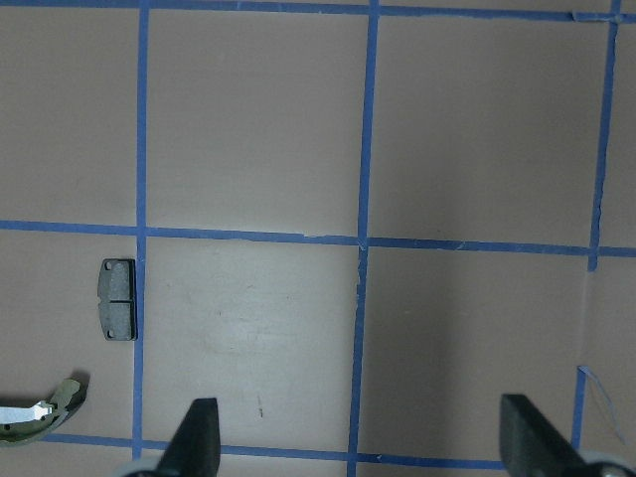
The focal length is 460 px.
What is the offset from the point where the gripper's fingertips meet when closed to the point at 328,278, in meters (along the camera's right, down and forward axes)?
(-0.004, -0.016, 0.336)

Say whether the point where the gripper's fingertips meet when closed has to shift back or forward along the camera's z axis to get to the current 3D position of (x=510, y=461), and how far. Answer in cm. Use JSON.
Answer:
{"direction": "back", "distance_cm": 2.3}

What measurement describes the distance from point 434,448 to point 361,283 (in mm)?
199

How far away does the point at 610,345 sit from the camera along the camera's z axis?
0.49 m

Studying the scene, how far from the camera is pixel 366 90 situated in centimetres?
48.1

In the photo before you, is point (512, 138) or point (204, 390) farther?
point (204, 390)

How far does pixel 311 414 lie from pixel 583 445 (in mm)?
297

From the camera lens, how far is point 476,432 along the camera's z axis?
1.643 feet

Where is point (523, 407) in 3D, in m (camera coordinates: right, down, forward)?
(0.058, 0.048, 0.132)

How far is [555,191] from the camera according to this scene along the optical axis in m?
0.48

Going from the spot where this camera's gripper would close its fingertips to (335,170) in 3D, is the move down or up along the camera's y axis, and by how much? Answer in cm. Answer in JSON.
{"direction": "up", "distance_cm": 13.2}

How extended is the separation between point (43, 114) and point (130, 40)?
0.409ft

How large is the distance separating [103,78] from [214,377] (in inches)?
13.54

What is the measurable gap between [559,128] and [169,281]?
0.44 metres

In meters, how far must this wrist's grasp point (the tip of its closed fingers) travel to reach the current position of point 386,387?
0.36

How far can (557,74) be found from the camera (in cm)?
47.2

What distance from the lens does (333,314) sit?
49.8 centimetres

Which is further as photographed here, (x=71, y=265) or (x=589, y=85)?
(x=71, y=265)

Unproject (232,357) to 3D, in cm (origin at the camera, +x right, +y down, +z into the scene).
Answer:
(-9.7, 12.8, 50.6)

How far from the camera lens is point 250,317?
50.2cm

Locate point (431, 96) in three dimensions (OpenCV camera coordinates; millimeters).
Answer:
(115, -149, 479)

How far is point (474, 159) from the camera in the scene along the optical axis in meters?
0.48

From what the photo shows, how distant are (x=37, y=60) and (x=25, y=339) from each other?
0.31 m

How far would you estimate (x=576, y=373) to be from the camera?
0.49 meters
